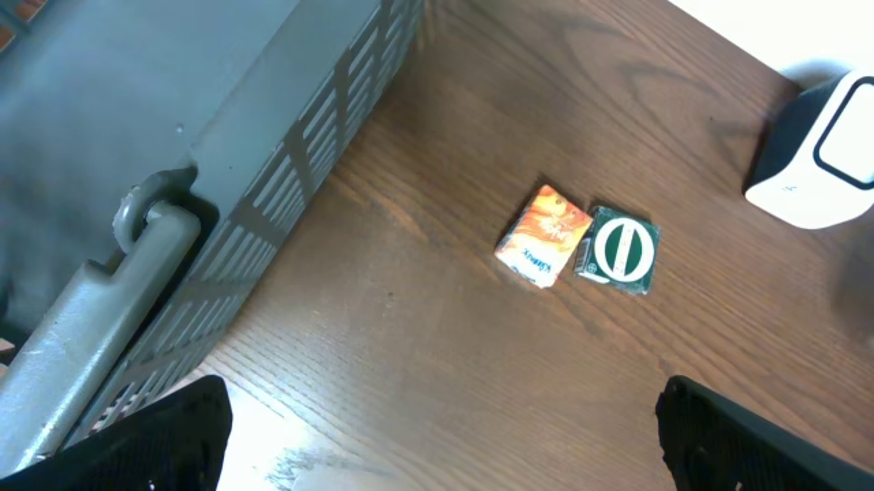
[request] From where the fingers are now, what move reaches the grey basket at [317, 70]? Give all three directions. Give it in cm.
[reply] 5.0 centimetres left, 5.7 centimetres up, 12.4 centimetres forward.
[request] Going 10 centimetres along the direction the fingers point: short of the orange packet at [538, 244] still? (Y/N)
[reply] Y.
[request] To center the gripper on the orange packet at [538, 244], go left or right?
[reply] Right.
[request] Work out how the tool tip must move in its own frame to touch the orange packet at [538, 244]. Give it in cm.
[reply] 8.2 centimetres right, 8.9 centimetres down, 26.2 centimetres forward.
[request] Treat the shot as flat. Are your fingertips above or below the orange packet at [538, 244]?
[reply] Below.
